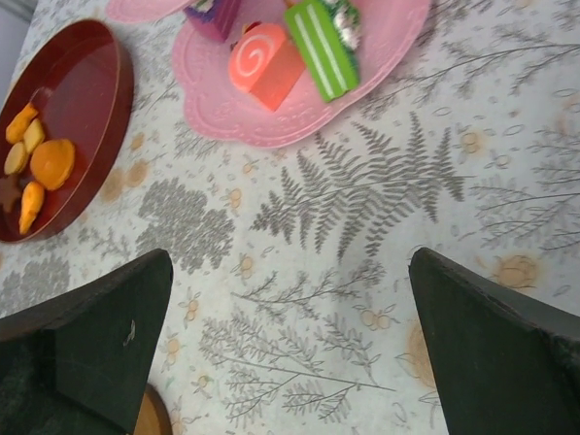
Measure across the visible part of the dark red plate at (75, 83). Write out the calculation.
Physical size ≈ 29.1 cm
Opposite edges: (13, 242), (104, 25)
Apparent size = sqrt((104 - 13)^2 + (242 - 25)^2) = 235 px
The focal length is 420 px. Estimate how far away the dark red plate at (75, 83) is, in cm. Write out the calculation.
Distance = focal length * physical size / apparent size = 420 * 29.1 / 235 = 52.0 cm
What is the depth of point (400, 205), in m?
0.27
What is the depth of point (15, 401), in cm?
6.7
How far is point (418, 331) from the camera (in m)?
0.24
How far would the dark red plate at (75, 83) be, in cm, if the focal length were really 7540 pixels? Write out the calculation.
Distance = focal length * physical size / apparent size = 7540 * 29.1 / 235 = 933.7 cm
